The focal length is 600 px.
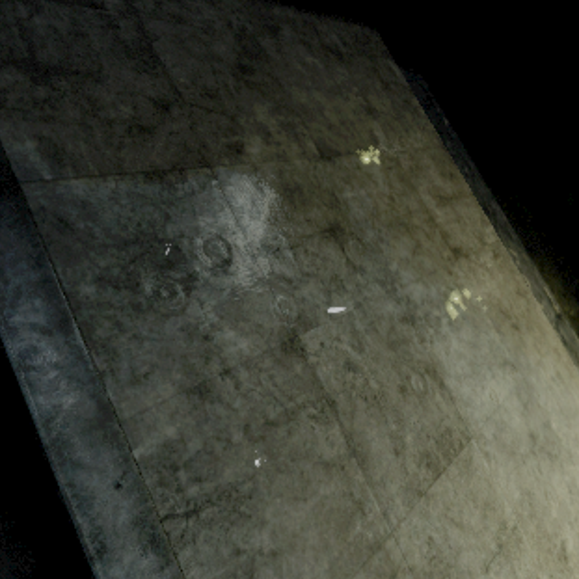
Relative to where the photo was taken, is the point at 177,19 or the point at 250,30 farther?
the point at 250,30

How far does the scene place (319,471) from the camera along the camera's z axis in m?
3.52

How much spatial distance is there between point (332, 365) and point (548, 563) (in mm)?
2313

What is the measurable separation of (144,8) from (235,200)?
161 cm

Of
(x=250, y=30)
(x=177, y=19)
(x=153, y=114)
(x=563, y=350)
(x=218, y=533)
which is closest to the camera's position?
(x=218, y=533)

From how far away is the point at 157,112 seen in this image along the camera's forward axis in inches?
152

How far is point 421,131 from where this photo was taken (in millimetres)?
6475

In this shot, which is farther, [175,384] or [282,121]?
[282,121]

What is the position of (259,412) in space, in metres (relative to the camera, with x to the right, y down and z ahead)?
(-0.14, 0.64, 3.42)

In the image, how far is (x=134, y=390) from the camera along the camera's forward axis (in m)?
3.01

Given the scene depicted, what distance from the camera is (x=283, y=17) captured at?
5.51 meters

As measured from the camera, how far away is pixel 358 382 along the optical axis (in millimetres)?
4032

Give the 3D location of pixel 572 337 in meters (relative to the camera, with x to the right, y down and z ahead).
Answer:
(4.08, 0.67, 8.36)

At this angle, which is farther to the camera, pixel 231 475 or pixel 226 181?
pixel 226 181

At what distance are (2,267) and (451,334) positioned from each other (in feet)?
11.4

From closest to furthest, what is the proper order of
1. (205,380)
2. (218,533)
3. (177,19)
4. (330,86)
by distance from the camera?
(218,533)
(205,380)
(177,19)
(330,86)

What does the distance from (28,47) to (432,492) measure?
3.68m

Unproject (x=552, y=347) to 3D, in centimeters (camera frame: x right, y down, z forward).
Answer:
(281, 60, 624)

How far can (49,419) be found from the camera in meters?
2.69

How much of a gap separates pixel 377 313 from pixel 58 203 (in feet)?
7.68

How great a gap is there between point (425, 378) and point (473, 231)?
2.32 m

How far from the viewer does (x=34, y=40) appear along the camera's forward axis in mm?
3449

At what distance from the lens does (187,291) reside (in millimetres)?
3433
